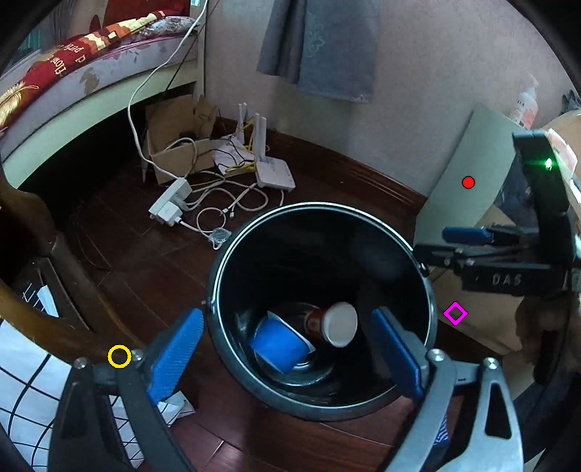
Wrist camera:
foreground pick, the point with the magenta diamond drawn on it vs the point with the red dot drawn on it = The point with the red dot drawn on it
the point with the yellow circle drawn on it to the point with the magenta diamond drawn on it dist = 26 inches
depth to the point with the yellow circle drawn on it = 8 inches
